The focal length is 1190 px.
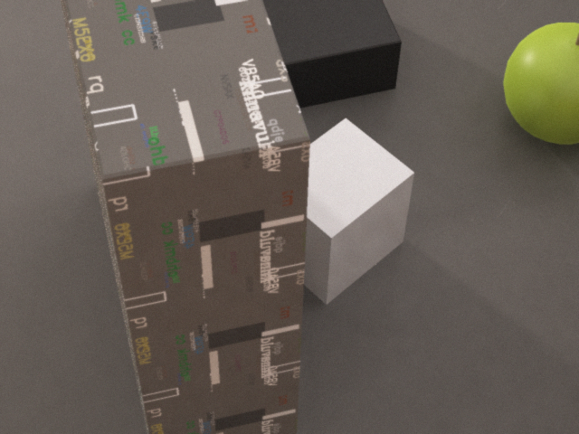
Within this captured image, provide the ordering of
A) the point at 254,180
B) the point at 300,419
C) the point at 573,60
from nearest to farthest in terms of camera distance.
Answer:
1. the point at 254,180
2. the point at 300,419
3. the point at 573,60

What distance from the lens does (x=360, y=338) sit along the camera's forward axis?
0.608 m

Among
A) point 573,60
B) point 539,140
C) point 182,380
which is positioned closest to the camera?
point 182,380

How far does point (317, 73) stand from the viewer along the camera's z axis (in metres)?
0.676

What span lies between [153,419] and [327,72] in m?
0.298

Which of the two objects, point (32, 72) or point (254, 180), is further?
point (32, 72)

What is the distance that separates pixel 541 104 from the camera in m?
0.645

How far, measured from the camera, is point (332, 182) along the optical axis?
0.589m

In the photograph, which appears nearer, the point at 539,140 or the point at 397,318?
the point at 397,318

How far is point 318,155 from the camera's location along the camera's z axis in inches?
23.59

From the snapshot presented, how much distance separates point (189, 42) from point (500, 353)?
317 mm

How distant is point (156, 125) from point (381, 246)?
12.32 inches

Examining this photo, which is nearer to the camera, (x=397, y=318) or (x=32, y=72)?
(x=397, y=318)

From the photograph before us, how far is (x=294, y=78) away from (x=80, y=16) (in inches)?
13.04

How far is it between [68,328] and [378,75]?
0.759 feet

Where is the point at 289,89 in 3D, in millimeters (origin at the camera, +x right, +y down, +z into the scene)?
(0, -36, 334)

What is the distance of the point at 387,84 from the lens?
70.1 centimetres

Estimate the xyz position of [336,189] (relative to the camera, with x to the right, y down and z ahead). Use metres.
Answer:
(0.023, -0.014, 0.587)

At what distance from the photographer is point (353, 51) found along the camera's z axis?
26.36 inches

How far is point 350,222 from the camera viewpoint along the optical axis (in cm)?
57.5

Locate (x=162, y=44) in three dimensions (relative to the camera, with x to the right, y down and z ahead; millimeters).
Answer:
(-37, -50, 343)

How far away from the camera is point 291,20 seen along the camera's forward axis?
682 millimetres

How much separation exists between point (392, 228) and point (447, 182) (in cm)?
6.5
